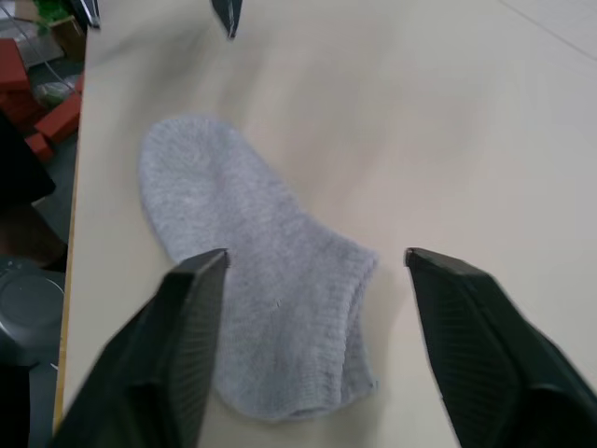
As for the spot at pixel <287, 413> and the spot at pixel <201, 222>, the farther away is the spot at pixel <201, 222>.
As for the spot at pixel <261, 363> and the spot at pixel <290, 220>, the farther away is the spot at pixel <290, 220>.
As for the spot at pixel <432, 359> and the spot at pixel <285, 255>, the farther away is the spot at pixel <285, 255>.
